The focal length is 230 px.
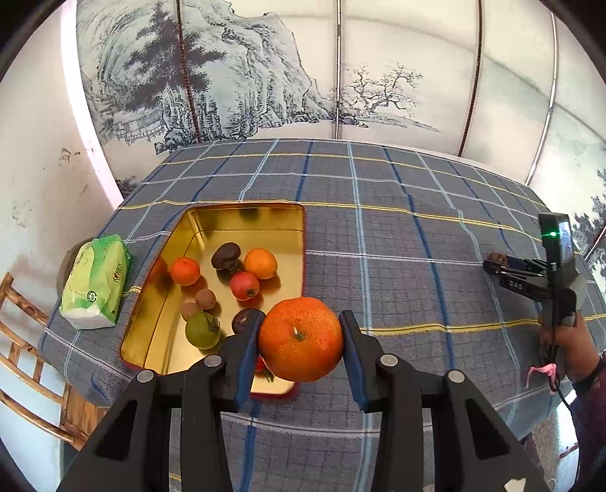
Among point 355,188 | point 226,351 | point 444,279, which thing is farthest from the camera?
point 355,188

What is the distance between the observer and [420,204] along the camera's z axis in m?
0.395

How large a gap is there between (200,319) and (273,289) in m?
0.096

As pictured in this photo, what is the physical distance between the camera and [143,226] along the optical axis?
0.366m

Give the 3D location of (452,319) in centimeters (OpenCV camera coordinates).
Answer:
(18.5, 7.5, 23.5)

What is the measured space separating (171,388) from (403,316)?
0.802 feet

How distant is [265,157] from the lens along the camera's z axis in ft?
1.767

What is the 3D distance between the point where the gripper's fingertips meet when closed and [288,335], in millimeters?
40

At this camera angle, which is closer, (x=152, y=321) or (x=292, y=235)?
(x=152, y=321)

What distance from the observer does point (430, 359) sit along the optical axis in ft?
0.671

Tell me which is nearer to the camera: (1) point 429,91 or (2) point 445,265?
(2) point 445,265

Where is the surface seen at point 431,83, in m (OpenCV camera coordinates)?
(0.437, -0.587, 0.531)

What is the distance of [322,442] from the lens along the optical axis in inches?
6.26

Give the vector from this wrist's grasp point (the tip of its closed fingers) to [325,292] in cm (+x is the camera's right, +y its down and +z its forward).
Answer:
(2.9, 0.7, 14.1)

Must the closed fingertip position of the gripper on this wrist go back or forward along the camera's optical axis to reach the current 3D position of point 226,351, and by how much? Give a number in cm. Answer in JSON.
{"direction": "back", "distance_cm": 5.0}

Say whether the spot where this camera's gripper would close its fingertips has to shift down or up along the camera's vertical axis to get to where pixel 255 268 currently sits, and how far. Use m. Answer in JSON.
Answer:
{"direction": "up", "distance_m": 0.023}

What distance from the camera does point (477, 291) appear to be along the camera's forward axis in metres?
0.259

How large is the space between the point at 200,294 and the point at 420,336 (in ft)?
0.827

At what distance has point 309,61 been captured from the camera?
54.0 centimetres

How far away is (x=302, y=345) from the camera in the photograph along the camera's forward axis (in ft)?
0.290

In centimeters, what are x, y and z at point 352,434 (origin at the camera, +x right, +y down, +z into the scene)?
(4.6, 16.0, 16.2)

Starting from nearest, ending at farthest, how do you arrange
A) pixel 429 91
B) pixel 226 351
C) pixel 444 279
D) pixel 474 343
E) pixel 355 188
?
pixel 226 351
pixel 474 343
pixel 444 279
pixel 355 188
pixel 429 91

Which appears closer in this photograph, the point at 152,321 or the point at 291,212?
the point at 152,321

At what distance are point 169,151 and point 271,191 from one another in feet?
2.043

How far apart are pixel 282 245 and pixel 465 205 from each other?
0.400 metres

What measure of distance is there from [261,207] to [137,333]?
225mm

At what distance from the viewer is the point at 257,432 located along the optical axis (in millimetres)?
165
